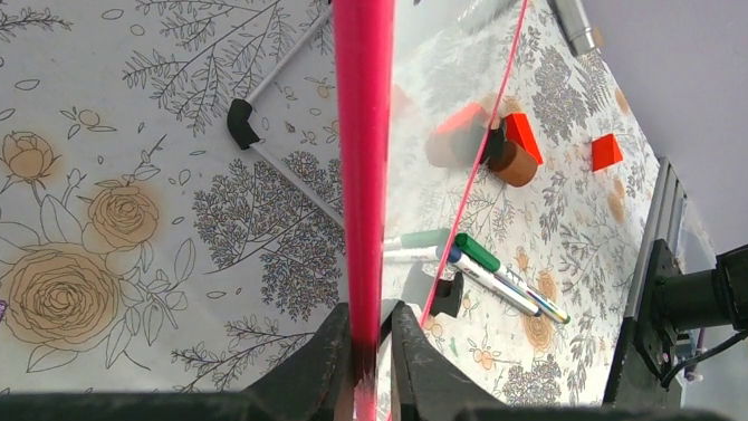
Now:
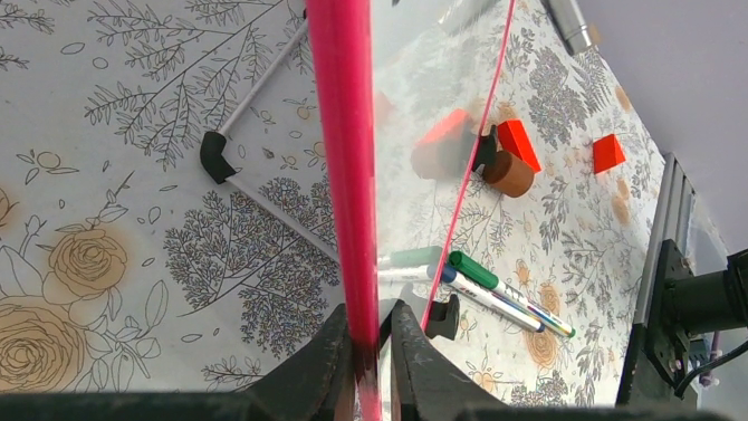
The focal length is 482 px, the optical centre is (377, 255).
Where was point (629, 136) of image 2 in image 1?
[626, 138]
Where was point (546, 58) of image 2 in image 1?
[551, 57]
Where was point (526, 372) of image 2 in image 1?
[523, 353]
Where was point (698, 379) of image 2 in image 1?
[683, 373]
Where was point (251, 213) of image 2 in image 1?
[273, 183]
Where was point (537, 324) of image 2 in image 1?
[535, 308]
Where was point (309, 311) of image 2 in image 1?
[324, 278]
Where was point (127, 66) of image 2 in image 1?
[162, 35]
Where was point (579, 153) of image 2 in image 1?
[579, 150]
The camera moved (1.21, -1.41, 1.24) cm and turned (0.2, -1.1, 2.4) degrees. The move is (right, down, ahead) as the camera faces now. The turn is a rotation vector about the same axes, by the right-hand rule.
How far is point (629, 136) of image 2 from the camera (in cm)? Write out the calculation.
Same point in image 1: (626, 138)
Lens distortion: small
Corrected for the turn = (626, 138) rotated by (-0.2, 1.1, -2.4) degrees = (632, 128)
Shift in y = 128 - 136 = -8 px, too small to triangulate
Estimated depth ≈ 63.8 cm
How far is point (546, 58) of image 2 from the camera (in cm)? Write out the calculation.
Same point in image 1: (551, 57)
Lens distortion: small
Corrected for the turn = (551, 57) rotated by (-0.2, 1.1, -2.4) degrees = (553, 50)
Shift in y = 50 - 58 = -8 px, too small to triangulate
Estimated depth ≈ 54.1 cm
